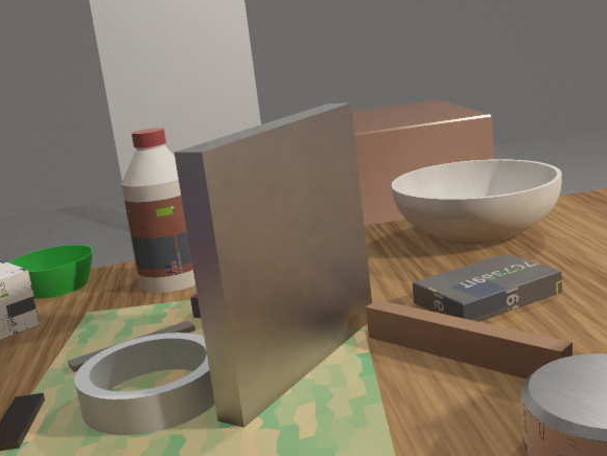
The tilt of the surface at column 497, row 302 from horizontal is 90°.
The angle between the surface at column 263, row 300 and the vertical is 0°.
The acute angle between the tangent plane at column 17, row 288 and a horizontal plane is 90°.
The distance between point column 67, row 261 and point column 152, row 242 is 14.6 cm.
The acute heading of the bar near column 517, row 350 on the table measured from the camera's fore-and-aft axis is 44°.
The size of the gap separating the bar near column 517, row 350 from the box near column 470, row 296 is 3.2 cm.
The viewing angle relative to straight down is 74°.
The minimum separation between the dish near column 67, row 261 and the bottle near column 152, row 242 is 5.0 cm.
